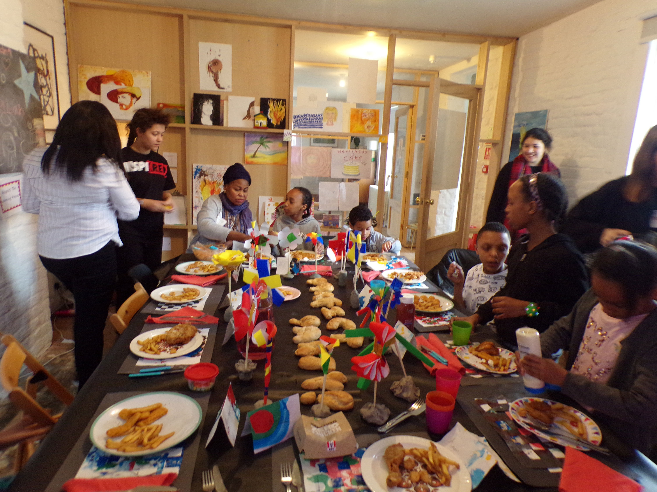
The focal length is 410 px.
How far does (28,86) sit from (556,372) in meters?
3.14

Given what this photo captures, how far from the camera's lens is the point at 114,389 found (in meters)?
1.09

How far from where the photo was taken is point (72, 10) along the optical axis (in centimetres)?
330

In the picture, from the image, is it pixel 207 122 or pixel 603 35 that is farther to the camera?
pixel 207 122

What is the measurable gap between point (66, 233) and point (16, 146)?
0.92 meters

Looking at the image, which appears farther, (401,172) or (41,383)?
(401,172)

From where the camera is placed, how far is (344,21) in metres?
3.53

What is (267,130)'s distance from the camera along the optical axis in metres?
3.66

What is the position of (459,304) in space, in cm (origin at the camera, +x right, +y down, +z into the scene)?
(63, 28, 194)

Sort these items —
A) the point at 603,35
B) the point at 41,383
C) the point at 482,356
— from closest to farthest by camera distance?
the point at 482,356, the point at 41,383, the point at 603,35

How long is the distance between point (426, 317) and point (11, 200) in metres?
2.37

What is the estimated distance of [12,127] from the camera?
2.29m

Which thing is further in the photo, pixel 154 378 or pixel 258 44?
pixel 258 44

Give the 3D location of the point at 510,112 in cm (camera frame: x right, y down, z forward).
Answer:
(176, -130, 393)

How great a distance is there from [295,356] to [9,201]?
2067 millimetres

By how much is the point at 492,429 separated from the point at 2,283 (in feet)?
8.42

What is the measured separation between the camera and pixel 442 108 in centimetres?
400

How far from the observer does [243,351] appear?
1313 millimetres

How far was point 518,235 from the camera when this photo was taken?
2846 mm

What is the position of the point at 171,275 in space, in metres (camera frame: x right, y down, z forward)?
(-0.81, 0.15, 2.10)

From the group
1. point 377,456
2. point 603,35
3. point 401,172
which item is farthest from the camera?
point 401,172

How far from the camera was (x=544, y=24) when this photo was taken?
342 centimetres

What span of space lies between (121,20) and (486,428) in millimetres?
3954
